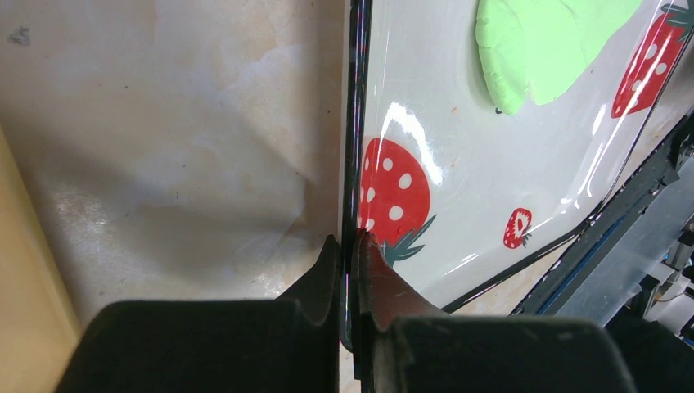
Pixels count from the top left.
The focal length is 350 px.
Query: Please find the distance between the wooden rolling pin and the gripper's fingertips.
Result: Around 4.1 inches, I'd say.
